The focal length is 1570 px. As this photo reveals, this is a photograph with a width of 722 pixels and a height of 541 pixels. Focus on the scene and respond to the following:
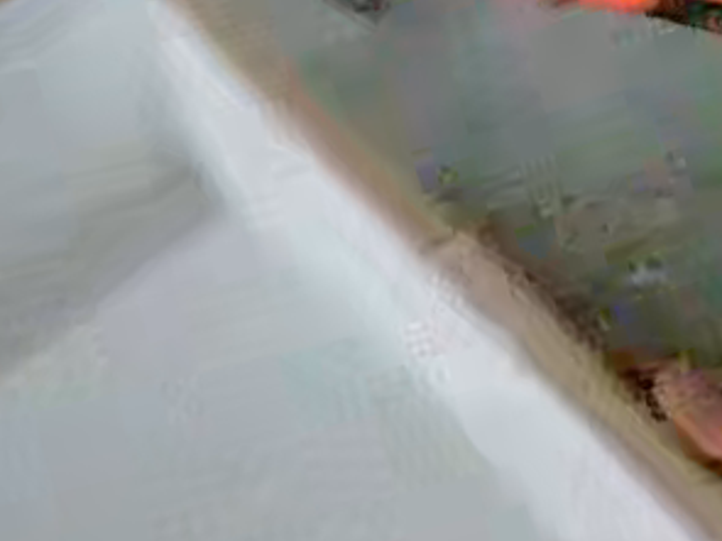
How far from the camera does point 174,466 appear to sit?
0.612 meters

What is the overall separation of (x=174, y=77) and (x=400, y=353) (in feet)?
0.464

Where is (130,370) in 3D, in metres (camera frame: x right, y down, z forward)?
(-0.089, 0.039, 0.612)

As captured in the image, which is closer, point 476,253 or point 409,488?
point 476,253

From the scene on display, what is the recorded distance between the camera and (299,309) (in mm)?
626

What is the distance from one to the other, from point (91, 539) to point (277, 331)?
107mm

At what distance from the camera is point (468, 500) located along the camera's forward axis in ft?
2.027

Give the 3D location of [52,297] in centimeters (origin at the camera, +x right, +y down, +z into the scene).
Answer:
(-11.8, 1.0, 60.7)

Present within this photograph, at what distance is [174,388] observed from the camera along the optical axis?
616mm

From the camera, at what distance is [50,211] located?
0.609 m

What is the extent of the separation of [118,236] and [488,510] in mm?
180

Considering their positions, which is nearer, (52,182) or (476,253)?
(476,253)

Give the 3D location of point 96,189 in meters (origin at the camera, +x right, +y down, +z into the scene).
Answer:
(-0.103, -0.032, 0.615)

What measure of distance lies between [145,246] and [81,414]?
70mm

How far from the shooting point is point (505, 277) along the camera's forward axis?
1.656 ft

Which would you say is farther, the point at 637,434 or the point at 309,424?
the point at 309,424

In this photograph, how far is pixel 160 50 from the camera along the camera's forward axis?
2.034 ft

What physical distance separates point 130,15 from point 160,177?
64mm

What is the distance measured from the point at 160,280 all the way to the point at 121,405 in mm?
51

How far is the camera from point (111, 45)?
24.23 inches

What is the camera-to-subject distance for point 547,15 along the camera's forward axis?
0.730 m
